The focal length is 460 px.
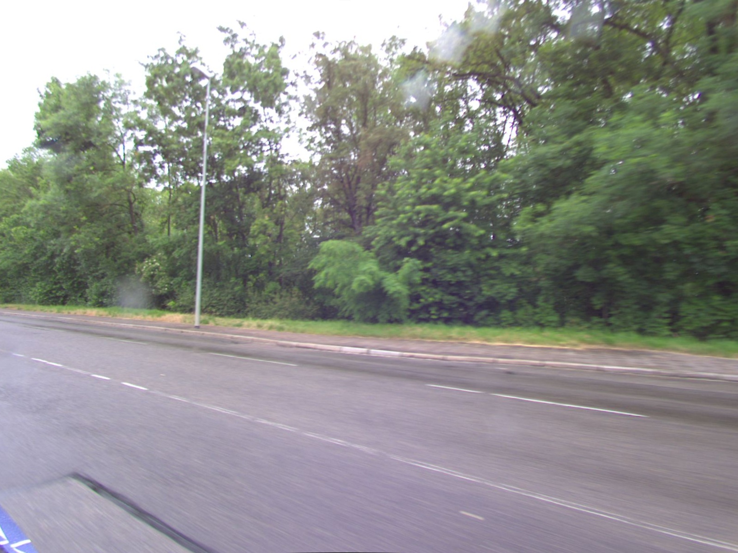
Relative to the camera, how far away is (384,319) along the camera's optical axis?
54.7ft

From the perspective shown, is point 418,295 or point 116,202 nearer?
point 418,295

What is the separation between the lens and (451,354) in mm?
11724

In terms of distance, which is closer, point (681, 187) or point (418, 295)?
point (681, 187)

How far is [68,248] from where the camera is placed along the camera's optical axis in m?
27.8

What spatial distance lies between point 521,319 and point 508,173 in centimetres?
487

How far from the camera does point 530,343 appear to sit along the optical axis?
1367 centimetres

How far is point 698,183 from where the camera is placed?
14105 mm

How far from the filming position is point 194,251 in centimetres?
2247

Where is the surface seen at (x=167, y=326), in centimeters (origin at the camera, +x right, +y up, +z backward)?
(-859, -206, -1925)

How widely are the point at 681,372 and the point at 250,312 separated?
18.8 m

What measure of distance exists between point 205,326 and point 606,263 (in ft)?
50.5

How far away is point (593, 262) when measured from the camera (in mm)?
14606

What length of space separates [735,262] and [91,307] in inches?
1395

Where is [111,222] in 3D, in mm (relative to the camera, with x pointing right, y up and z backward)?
(-17483, 3575, -30443)

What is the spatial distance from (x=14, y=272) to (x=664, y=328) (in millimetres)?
46762

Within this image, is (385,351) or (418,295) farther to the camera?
(418,295)

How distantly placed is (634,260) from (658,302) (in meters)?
1.67

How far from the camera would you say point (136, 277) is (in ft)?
88.6

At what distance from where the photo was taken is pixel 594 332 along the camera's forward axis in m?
13.8

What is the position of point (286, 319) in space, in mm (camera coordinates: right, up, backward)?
(-3782, -1893, -20841)

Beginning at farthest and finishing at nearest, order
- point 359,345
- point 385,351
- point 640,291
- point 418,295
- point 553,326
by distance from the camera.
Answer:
point 418,295
point 553,326
point 640,291
point 359,345
point 385,351

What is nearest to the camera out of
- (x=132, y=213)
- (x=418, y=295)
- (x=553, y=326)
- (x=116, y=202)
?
(x=553, y=326)
